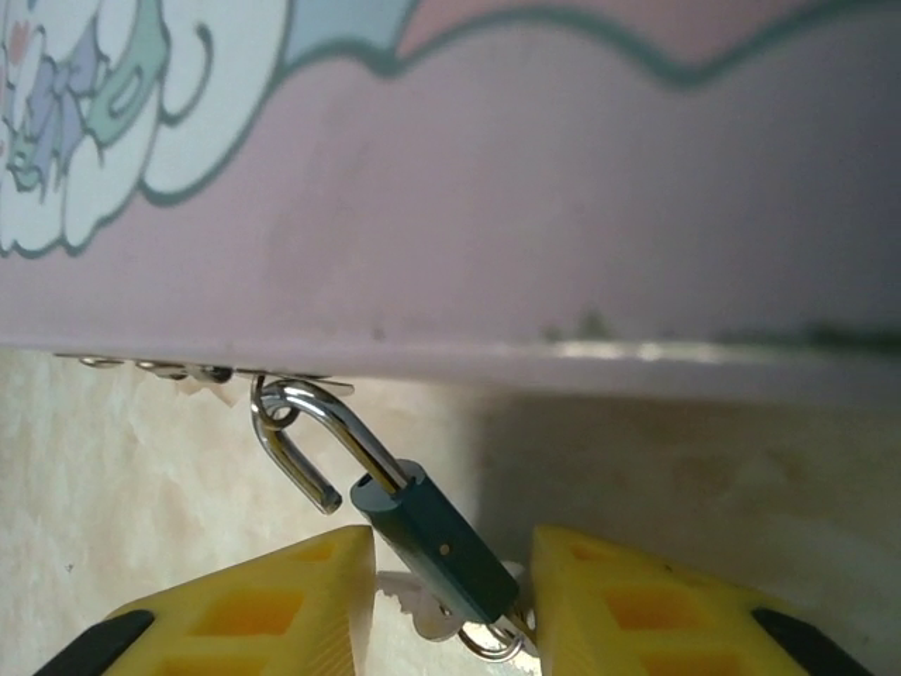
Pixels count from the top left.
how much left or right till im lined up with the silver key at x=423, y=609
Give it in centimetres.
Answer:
Left by 0.6 cm.
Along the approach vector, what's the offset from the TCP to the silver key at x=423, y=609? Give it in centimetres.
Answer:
Approx. 0.9 cm.
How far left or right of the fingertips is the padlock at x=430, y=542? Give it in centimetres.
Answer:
Left by 0.4 cm.
